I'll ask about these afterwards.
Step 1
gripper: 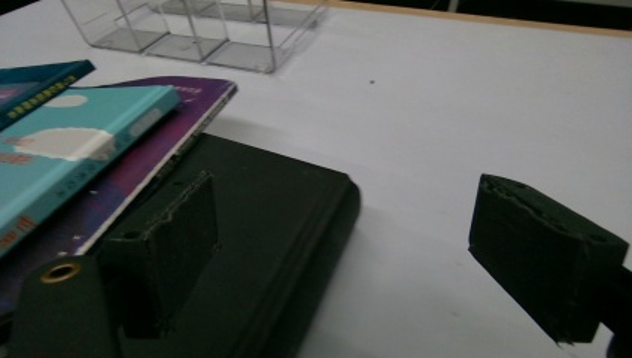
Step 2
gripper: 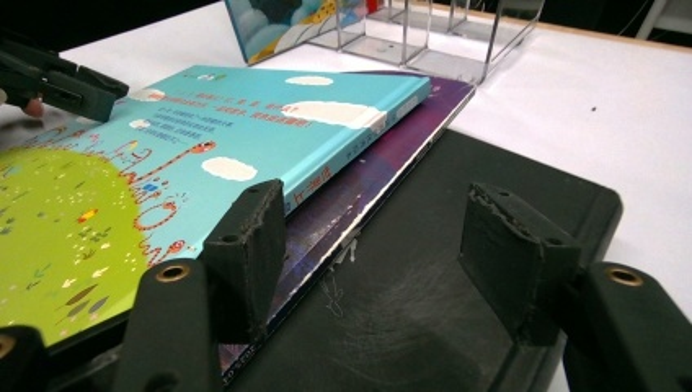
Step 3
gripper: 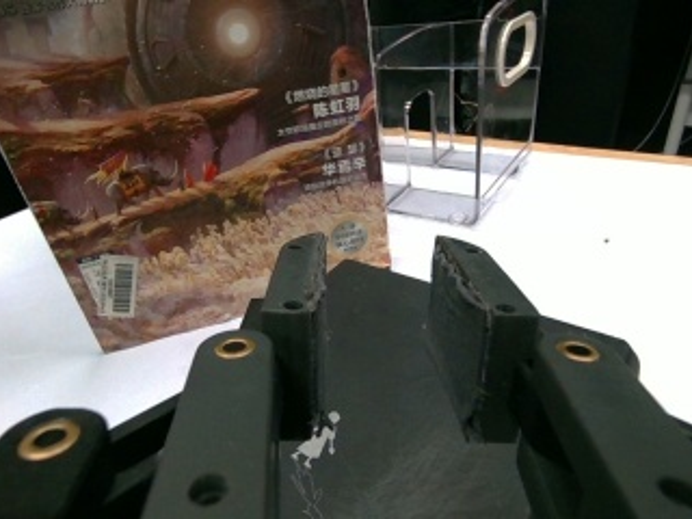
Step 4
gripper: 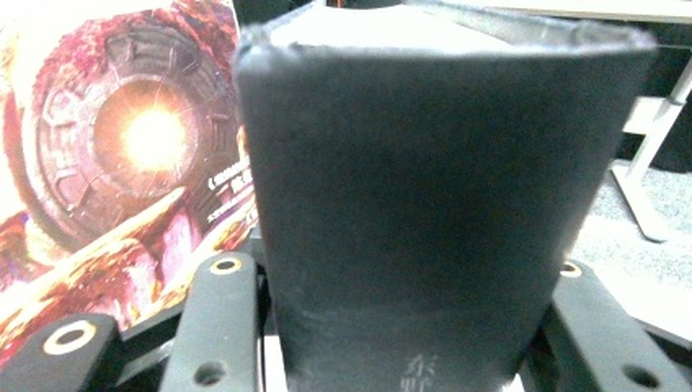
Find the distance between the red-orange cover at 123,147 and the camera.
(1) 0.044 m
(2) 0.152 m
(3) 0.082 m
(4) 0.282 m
2
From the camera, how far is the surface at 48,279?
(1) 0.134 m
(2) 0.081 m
1
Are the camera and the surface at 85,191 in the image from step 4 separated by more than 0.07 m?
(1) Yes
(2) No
1
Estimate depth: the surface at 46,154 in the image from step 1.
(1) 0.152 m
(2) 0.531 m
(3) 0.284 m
1
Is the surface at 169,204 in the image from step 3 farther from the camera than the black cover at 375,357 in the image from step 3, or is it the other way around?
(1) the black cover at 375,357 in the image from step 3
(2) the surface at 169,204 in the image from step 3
2
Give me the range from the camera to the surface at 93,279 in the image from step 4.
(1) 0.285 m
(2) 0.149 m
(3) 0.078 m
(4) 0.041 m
2
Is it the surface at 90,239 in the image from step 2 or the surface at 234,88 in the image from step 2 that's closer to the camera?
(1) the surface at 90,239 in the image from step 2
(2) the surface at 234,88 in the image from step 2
1
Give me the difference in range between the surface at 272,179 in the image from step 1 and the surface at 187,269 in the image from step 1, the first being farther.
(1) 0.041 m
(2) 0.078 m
2
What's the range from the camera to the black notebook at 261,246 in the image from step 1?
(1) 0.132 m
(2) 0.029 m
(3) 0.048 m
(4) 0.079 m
1
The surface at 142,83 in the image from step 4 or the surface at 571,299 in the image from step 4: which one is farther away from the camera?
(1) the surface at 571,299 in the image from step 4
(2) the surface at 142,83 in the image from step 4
2
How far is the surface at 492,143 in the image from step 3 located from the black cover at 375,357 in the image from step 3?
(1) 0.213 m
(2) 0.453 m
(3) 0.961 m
1
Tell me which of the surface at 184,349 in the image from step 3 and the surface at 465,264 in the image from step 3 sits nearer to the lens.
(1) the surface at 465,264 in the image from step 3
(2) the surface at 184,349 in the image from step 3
1
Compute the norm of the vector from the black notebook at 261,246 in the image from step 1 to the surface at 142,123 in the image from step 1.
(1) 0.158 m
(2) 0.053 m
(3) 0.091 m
3
